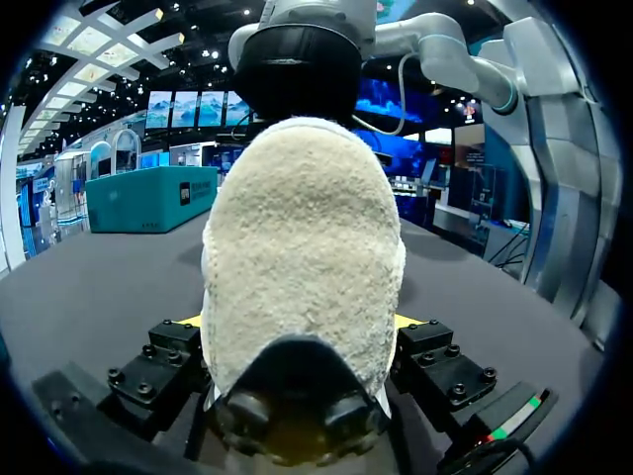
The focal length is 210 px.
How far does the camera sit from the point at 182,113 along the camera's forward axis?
154.85 inches

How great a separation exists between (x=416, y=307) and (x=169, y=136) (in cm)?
599.4

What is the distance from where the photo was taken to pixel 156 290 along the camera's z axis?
17.5 cm

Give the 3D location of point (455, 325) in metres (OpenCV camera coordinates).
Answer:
(0.129, 0.078, 0.141)

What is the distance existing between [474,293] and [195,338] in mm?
270

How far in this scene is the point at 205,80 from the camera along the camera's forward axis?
12.318ft

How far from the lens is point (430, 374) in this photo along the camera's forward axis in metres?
0.046

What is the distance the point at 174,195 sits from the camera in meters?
0.388

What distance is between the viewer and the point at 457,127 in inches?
122.46

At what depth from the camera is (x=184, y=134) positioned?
4.149 m

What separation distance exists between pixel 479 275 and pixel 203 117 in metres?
5.788

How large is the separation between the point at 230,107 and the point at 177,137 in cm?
157.3

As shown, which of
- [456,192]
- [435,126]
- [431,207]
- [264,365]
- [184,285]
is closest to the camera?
[264,365]

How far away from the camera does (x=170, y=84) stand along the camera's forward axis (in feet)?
10.960

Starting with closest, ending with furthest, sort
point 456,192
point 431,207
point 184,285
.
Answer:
point 184,285, point 431,207, point 456,192

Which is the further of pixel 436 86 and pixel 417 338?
pixel 436 86

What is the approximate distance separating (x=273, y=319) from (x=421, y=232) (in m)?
0.488

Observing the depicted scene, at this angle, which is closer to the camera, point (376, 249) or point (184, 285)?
point (376, 249)

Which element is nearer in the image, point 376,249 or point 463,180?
point 376,249

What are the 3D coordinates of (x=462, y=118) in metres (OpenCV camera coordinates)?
(3.147, -2.457, 2.945)

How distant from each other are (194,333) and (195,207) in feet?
1.730

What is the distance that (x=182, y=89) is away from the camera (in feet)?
11.927

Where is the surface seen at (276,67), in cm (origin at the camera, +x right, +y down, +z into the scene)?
(-1.7, -8.3, 7.7)
